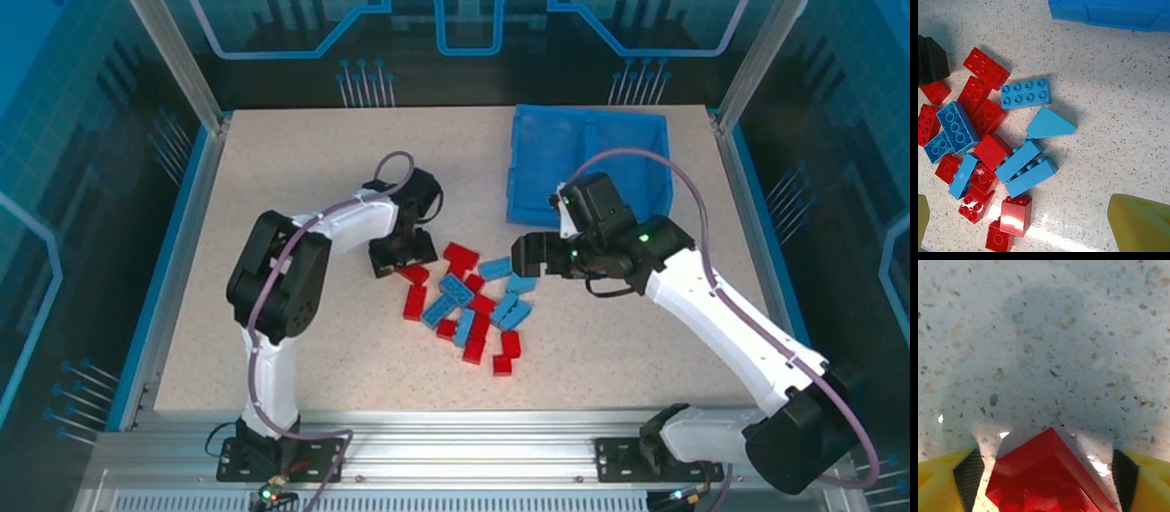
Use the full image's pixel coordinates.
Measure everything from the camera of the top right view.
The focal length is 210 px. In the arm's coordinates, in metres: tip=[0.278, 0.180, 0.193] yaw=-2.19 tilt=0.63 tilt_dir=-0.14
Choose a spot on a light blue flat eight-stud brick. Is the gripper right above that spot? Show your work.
Light blue flat eight-stud brick: pixel (1026, 93)
Where the gripper would land: (1063, 166)
Gap right in the image: about -0.042 m
Gap up in the image: about 0.095 m
Image right, in the arm's axes = (cos(yaw), sin(yaw)) = (cos(-2.19), sin(-2.19)) = (-0.580, -0.814)
Image up, in the arm's axes = (-sin(yaw), cos(yaw)) = (0.814, -0.580)
Move = gap right * image right + gap up * image up = -0.042 * (-0.580, -0.814) + 0.095 * (0.814, -0.580) = (0.102, -0.021) m
Goal = tip + move = (0.278, 0.180) + (0.102, -0.021) = (0.380, 0.159) m
Length of the move = sqrt(0.102^2 + (-0.021)^2) = 0.104 m
Lined up (within 0.02 m)? 0.104 >= 0.02, so no
